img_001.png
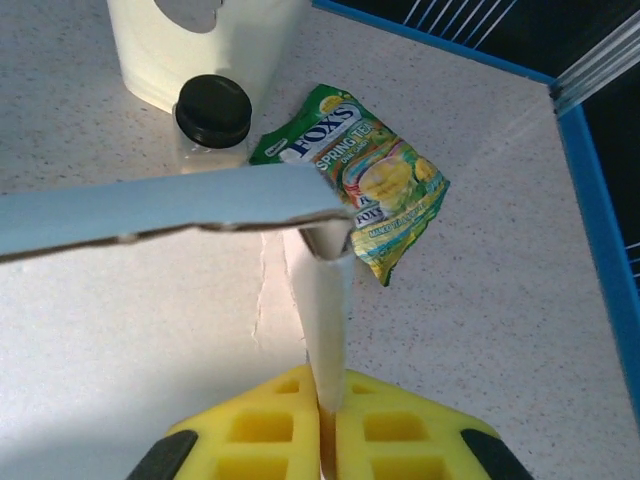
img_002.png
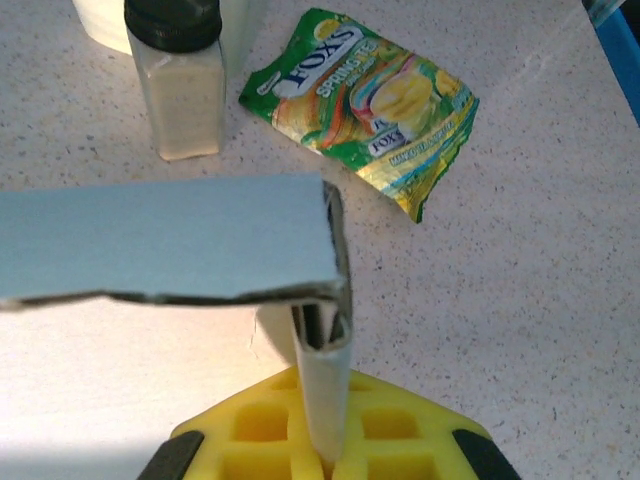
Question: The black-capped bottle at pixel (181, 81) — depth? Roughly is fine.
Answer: Around 0.19 metres.

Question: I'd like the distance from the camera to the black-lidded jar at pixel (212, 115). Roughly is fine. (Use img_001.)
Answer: Around 0.22 metres.

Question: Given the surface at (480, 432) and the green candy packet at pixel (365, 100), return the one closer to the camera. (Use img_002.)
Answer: The surface at (480, 432).

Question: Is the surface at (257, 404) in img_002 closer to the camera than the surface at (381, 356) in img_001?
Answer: Yes.

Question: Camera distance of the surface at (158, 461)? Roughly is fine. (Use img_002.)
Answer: Around 0.06 metres.

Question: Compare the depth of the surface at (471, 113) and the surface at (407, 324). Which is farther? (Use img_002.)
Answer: The surface at (471, 113).

